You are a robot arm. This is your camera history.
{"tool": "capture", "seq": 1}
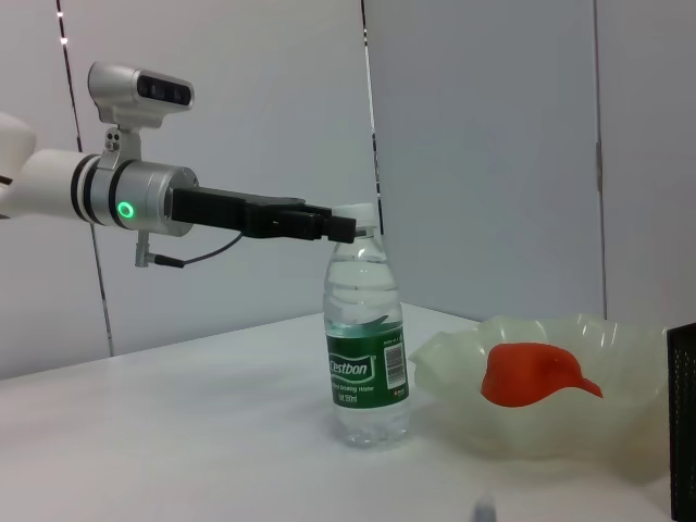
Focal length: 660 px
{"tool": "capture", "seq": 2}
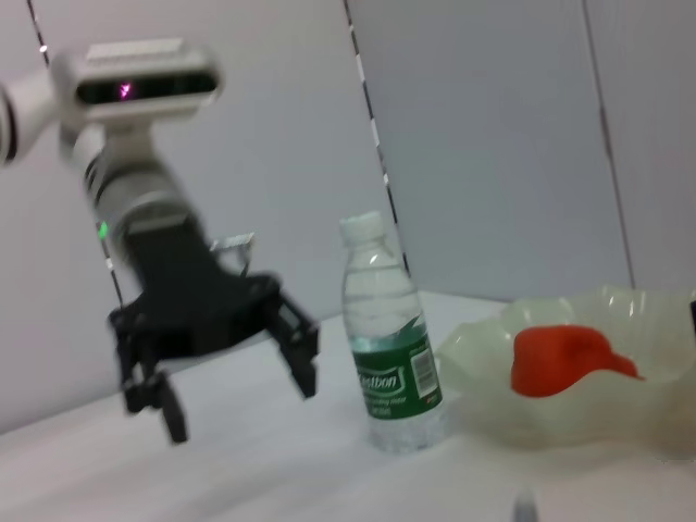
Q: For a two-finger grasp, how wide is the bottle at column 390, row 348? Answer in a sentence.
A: For the bottle at column 390, row 348, the width is 0.058 m.
